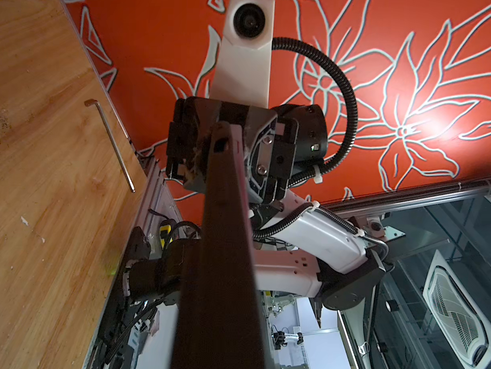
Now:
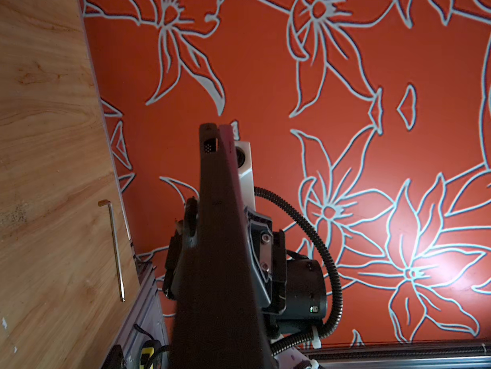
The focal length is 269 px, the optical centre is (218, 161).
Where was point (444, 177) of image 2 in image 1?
[451, 25]
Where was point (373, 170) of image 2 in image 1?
[375, 26]
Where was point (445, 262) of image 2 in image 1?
[437, 116]
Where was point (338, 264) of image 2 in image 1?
[333, 132]
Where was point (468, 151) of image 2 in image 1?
out of view
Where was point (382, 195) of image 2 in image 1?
[382, 55]
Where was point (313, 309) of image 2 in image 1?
moved
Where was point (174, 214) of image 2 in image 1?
[168, 106]
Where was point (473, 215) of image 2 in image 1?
[474, 63]
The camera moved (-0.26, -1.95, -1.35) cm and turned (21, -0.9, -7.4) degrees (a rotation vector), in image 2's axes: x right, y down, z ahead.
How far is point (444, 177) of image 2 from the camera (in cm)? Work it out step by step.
Same point in image 1: (451, 25)
Lens distortion: small, but non-square pixels can throw off triangulation
Depth by eye: about 58.4 cm
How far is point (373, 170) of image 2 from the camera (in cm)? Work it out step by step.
Same point in image 1: (375, 26)
Lens distortion: small, but non-square pixels can throw off triangulation
Depth by eye: about 59.4 cm
